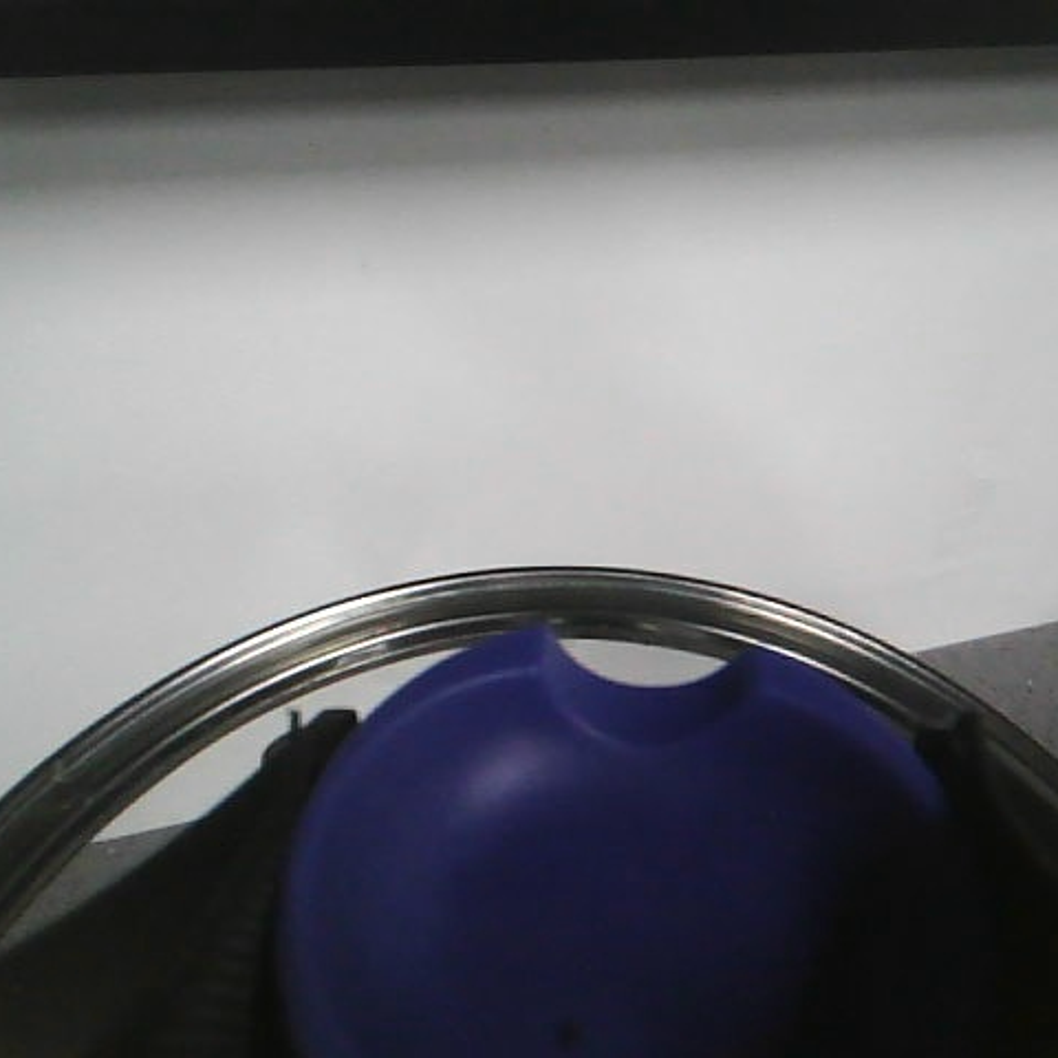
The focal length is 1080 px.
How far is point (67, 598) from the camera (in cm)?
37.2
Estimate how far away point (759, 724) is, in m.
0.10
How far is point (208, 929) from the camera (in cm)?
7.2
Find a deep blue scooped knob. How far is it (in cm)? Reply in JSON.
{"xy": [552, 860], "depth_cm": 9.6}
